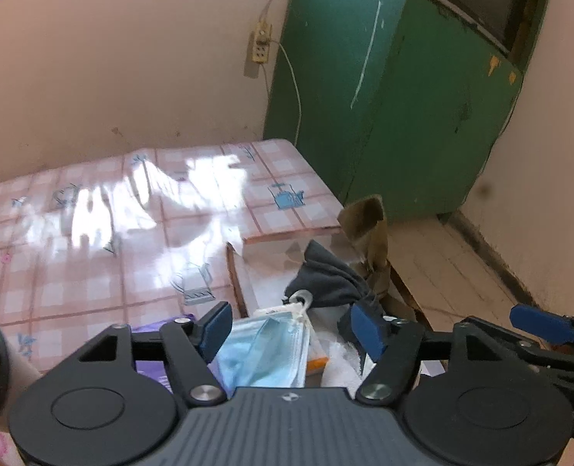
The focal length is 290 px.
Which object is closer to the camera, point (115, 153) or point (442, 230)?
point (115, 153)

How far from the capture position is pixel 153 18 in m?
0.711

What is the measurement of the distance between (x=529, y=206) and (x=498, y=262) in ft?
1.035

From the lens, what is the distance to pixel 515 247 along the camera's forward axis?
102.1 centimetres

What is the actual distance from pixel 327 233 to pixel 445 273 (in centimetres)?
91.2

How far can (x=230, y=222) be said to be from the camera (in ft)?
1.344

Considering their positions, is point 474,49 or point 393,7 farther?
point 474,49

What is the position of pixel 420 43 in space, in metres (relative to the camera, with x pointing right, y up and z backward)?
(0.322, 0.465, -0.532)

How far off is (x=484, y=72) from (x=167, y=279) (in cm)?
103.3

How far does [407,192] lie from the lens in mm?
951

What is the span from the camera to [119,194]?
40.3 centimetres

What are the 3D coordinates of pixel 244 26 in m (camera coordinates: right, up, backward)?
(-0.165, 0.789, -0.879)

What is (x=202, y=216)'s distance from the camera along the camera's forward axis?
1.341 ft

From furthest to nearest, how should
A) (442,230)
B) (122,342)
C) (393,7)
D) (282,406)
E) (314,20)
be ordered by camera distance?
1. (442,230)
2. (314,20)
3. (393,7)
4. (122,342)
5. (282,406)

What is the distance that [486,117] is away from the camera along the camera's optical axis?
2.714 ft

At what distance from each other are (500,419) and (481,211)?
1.449 metres

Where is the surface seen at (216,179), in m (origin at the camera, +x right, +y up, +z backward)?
(-0.120, 0.092, -0.475)

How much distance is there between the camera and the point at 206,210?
0.419 metres

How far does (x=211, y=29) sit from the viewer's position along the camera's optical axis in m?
0.838

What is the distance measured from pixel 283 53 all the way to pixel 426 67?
1.952ft

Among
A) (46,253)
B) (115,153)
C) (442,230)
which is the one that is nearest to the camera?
(46,253)

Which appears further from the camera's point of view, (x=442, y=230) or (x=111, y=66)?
(x=442, y=230)

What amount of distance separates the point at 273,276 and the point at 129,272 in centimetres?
18.1
